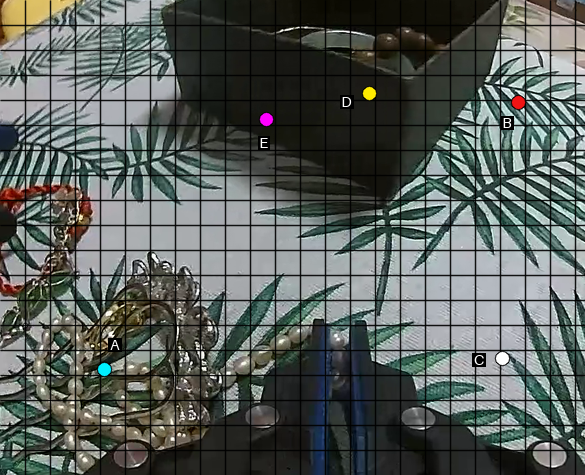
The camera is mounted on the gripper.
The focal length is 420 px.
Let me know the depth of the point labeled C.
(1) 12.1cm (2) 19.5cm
1
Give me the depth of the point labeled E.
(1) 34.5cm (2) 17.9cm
2
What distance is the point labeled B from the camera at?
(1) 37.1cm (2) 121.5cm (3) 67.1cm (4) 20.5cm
4
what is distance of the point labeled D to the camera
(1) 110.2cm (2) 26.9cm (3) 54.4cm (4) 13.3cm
4
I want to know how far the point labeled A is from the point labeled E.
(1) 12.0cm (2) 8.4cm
1
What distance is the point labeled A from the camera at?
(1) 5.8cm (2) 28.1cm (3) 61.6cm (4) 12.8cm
4
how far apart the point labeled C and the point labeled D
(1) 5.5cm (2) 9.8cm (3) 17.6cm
2
